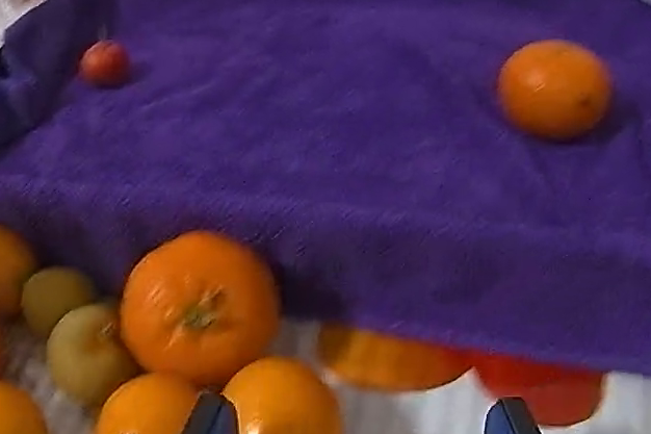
When the purple towel seen at (308,105) is moved to the fruit seen at (199,303), does it go right or left in the photo? -> left
If the fruit seen at (199,303) were slid to the purple towel seen at (308,105), which way would it move in the image, down or up? -> up
Does the fruit seen at (199,303) measure over 0.08 meters across? Reply YES or NO. -> NO
Taking the fruit seen at (199,303) as the reference, is the purple towel seen at (308,105) closer or farther from the camera's point of view? -> farther
